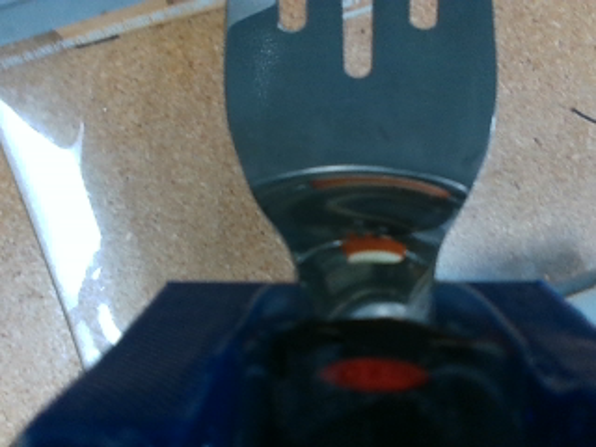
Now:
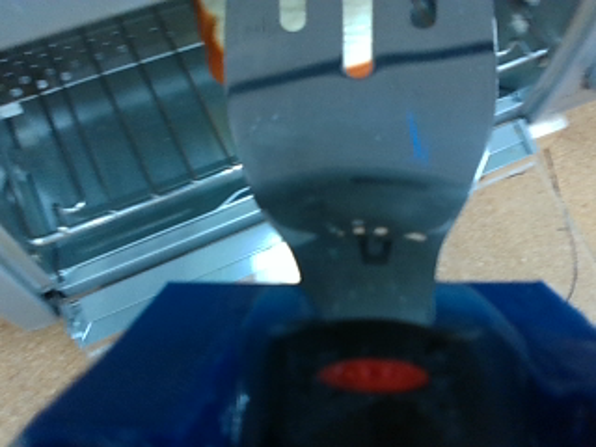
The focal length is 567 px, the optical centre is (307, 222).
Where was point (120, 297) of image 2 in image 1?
out of view
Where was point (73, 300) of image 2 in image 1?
out of view
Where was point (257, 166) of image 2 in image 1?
moved
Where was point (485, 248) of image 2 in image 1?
out of view
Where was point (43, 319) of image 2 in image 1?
out of view
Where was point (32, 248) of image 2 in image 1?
out of view
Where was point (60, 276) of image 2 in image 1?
out of view
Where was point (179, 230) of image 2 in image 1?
out of view
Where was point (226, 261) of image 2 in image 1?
out of view
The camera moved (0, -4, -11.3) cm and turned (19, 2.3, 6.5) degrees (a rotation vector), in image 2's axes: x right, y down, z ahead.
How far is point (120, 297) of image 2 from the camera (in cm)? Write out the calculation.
In image 1: out of view, so can't triangulate
Depth by eye ≈ 28.7 cm
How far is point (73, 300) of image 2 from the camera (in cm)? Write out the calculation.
In image 1: out of view, so can't triangulate
Depth by eye ≈ 28.0 cm
